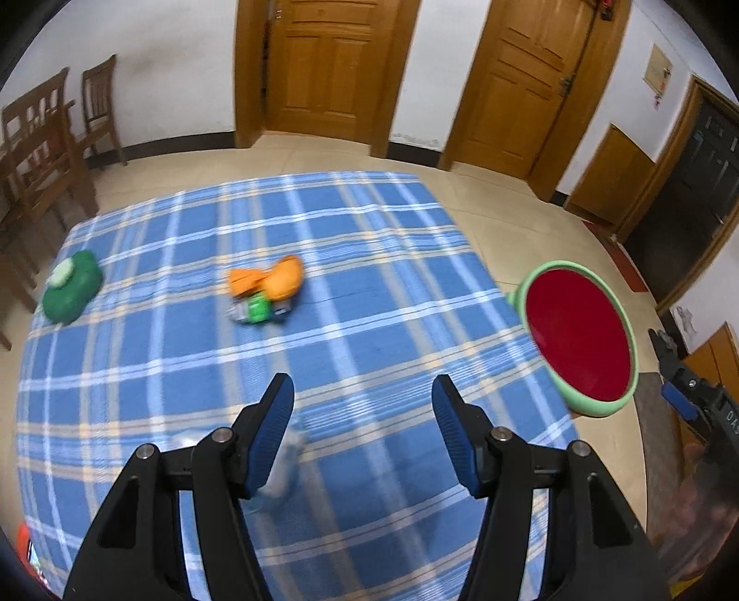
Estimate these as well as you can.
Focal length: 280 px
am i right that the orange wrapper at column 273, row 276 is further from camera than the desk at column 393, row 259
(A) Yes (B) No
B
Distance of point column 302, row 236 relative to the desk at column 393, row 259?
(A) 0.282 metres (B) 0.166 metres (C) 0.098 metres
C
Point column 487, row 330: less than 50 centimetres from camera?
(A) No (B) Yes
B
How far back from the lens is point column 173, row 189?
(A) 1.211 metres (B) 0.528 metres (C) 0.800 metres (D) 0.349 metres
A
